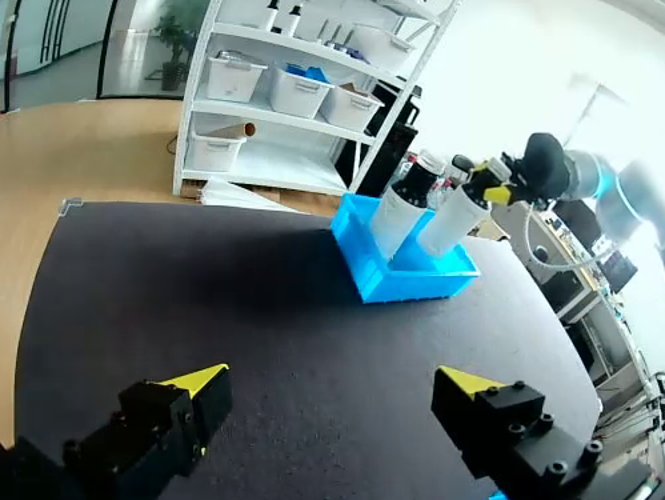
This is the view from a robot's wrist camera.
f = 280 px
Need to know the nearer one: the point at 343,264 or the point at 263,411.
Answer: the point at 263,411
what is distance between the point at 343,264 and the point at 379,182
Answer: 1629 mm
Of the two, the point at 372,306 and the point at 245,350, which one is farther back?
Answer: the point at 372,306
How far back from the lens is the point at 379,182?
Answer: 1946 mm
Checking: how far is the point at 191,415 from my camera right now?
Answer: 65 mm
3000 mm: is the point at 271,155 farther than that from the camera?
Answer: nope
